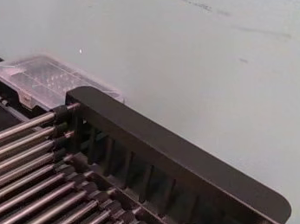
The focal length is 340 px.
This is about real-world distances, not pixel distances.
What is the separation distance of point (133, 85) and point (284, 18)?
0.182 m

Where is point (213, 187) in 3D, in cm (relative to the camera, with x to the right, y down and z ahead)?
(4.6, 5.5, 24.9)

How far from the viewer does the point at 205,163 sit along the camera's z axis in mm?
268

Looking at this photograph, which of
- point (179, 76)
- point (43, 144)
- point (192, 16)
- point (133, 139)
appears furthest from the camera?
point (179, 76)

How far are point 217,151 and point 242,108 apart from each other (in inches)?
2.31

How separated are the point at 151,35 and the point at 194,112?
9.5 cm

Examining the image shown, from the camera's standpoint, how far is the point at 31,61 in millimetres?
455

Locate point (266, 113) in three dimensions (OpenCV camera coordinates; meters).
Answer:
(0.106, 0.002, 0.325)

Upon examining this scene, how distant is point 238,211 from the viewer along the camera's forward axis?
24.1 cm

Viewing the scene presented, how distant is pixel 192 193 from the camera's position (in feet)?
0.870

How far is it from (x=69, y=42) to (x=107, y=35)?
0.235 feet

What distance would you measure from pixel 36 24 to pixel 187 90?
0.854 ft

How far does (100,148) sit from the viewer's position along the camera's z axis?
0.342m

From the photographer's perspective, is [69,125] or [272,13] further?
[69,125]

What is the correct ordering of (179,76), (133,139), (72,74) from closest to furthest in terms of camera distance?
(133,139)
(179,76)
(72,74)

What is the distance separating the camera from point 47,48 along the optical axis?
49.2 cm

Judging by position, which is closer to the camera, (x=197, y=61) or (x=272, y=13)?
(x=272, y=13)

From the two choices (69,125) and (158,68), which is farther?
(158,68)

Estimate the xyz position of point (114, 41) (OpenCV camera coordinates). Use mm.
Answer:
(-43, -84, 410)

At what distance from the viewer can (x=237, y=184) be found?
0.253 meters

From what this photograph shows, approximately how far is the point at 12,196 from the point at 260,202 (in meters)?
0.217

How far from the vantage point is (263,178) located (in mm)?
348

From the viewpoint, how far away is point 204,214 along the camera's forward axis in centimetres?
26.9
